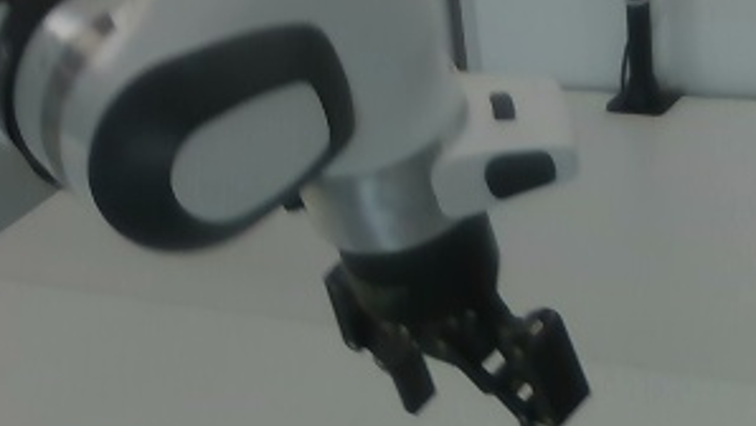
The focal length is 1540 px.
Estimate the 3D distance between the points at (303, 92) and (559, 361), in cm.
21.2
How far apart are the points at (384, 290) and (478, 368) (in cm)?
7.2
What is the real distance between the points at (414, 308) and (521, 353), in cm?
5.5
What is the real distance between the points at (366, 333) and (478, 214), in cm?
14.2
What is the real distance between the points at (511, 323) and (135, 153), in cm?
23.0
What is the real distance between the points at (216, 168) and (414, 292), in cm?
15.3
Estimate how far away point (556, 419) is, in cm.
76.3
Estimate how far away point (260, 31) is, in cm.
59.6
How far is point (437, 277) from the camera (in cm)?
72.0
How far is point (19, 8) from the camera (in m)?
0.641
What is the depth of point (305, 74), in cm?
60.0
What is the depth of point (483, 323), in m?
0.750
